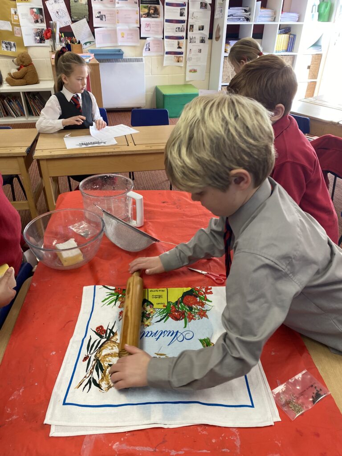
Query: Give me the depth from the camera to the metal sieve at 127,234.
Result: Approx. 124.0 centimetres.
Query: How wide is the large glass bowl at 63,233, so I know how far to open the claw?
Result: Approx. 24.1 centimetres.
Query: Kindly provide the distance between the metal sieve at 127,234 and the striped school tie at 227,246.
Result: Approx. 30.4 centimetres.
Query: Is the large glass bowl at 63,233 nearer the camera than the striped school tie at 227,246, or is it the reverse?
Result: The striped school tie.
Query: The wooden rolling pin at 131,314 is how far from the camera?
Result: Approx. 100.9 centimetres.
